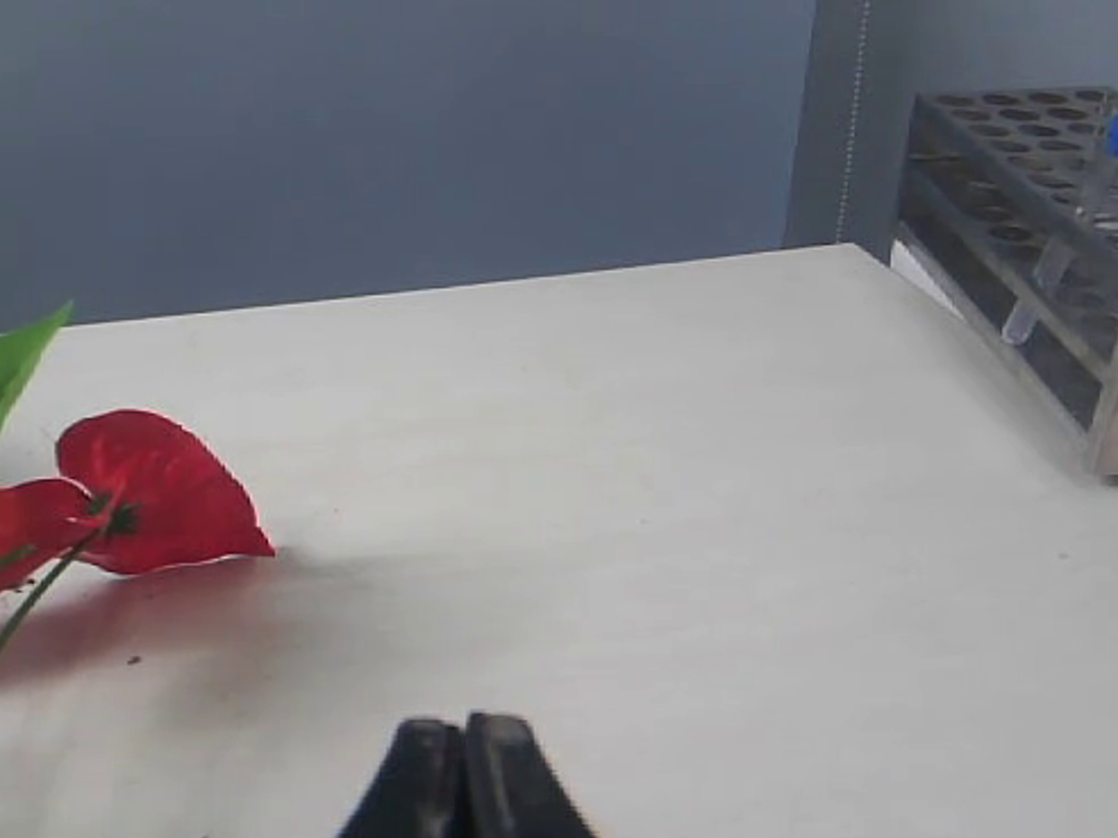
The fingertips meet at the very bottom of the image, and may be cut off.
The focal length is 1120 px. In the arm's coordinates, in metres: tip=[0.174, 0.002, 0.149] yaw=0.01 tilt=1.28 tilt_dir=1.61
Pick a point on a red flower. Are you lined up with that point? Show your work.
Red flower: pixel (167, 509)
Spot straight below the gripper: below the image
Offset right in the image ~ -0.118 m
Offset up in the image ~ 0.250 m
Image right, in the arm's axes = (cos(yaw), sin(yaw)) = (cos(0.01), sin(0.01)) = (1.000, 0.010)
Image up, in the arm's axes = (-sin(yaw), cos(yaw)) = (-0.010, 1.000)
Move = offset right * image right + offset up * image up = -0.118 * (1.000, 0.010) + 0.250 * (-0.010, 1.000) = (-0.120, 0.249) m
Goal = tip + move = (0.174, 0.002) + (-0.120, 0.249) = (0.054, 0.251) m
Length of the move = sqrt((-0.120)**2 + 0.249**2) = 0.276 m
Lined up (within 0.02 m)? 0.276 >= 0.02, so no
